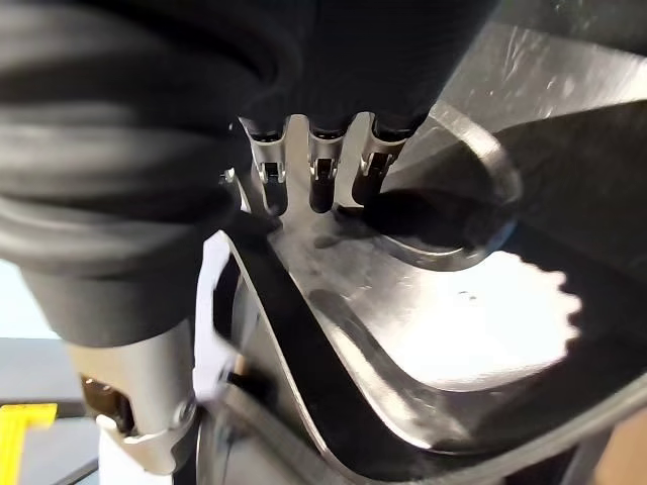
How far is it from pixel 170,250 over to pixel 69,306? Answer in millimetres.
23mm

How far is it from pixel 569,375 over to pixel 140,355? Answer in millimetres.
130mm

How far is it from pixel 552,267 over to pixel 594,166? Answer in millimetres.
41mm

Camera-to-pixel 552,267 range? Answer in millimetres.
119mm

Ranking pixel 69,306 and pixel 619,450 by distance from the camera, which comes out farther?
Pixel 619,450

